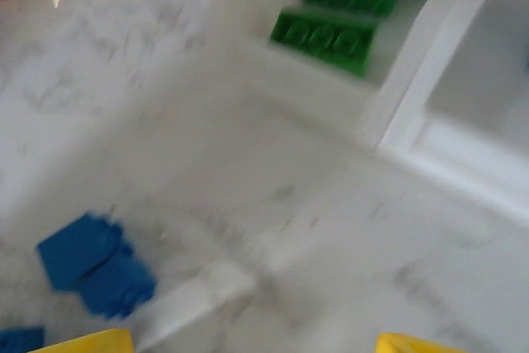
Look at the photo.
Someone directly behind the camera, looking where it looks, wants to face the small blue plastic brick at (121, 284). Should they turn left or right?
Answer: left
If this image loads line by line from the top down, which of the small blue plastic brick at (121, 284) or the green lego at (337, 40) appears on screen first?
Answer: the green lego
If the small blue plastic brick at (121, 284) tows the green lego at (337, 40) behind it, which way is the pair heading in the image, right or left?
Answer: left
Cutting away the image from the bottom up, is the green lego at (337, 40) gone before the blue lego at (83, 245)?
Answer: no
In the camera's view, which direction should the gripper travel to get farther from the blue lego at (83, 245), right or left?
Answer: right
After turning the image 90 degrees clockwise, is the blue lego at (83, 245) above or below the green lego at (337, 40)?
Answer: above
